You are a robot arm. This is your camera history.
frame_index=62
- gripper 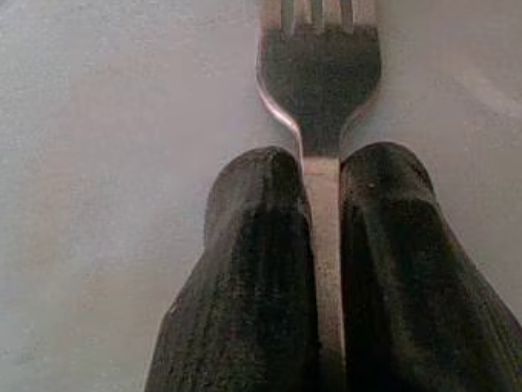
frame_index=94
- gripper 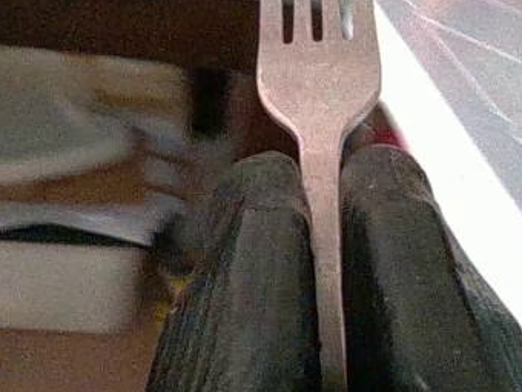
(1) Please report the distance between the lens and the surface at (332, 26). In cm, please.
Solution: 11.9 centimetres
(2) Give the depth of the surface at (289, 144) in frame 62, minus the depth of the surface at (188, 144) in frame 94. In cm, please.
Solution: -86.8 centimetres
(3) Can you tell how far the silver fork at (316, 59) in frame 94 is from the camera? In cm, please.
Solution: 11.6 centimetres
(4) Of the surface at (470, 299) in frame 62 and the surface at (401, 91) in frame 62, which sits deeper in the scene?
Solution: the surface at (401, 91) in frame 62
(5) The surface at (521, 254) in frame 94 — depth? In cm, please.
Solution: 22.8 centimetres
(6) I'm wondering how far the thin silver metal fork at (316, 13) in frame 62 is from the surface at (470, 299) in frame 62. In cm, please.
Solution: 6.9 centimetres
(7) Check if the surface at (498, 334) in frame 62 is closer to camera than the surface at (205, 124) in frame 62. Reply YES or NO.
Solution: YES
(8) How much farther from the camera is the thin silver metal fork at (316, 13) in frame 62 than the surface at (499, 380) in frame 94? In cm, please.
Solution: 5.7 centimetres
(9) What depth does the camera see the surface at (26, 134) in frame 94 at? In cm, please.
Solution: 88.7 centimetres
